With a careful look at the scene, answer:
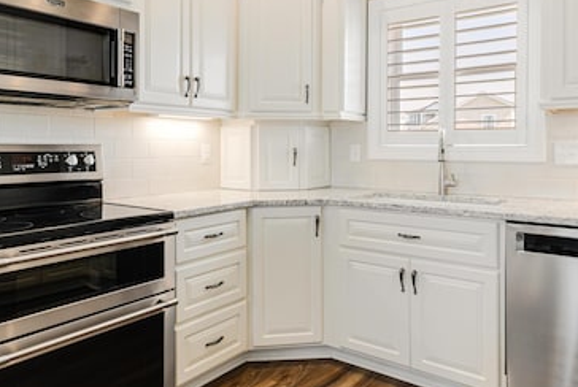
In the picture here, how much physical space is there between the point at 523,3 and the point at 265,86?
155cm

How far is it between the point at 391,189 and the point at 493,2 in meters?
1.29

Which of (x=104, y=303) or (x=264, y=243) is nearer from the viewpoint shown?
(x=104, y=303)

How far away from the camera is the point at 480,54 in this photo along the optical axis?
2.86m

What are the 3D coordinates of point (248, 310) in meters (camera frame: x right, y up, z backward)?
(-0.22, -0.63, -2.85)

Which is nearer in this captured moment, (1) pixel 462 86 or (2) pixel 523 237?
(2) pixel 523 237

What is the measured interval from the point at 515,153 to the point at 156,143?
6.77 ft

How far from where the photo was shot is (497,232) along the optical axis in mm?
2296

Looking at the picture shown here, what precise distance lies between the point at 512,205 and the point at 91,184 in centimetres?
211

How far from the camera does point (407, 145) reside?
10.5 feet

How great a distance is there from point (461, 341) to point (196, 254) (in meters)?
1.34

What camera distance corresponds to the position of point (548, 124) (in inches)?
105

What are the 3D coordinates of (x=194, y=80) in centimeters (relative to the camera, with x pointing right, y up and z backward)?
(-53, 64, -275)

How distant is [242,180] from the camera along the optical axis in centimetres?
323

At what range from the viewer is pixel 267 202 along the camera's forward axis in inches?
109

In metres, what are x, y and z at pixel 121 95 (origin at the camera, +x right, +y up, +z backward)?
(-0.76, 0.45, -2.25)

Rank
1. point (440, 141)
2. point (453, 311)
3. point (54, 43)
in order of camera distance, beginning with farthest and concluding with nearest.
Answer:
point (440, 141), point (453, 311), point (54, 43)

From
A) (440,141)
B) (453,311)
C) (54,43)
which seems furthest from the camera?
(440,141)

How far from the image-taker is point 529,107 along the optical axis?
2721 millimetres

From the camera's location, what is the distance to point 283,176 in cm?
322

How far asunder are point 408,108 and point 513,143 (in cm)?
68

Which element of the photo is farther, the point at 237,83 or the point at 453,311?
the point at 237,83

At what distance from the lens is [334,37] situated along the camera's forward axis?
3.03m
